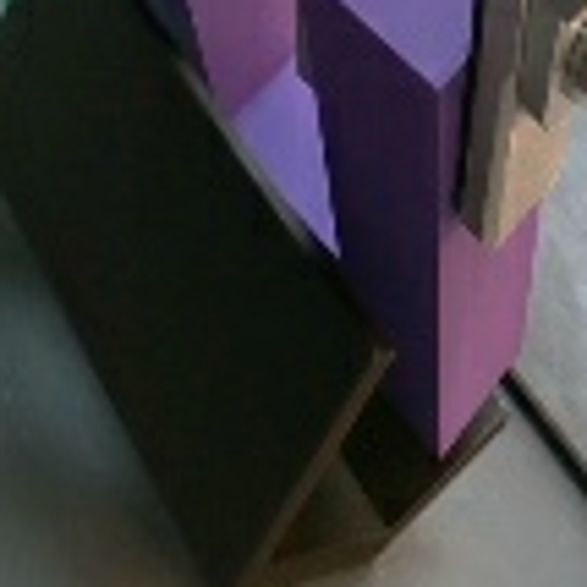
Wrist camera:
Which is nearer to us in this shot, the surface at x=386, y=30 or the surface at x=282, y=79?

The surface at x=386, y=30

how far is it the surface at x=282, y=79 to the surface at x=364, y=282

Approx. 5.5 centimetres

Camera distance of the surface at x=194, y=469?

Approx. 16.8 centimetres

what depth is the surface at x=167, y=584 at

Approx. 15.8 centimetres

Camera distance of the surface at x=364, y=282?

Approx. 16.8 centimetres

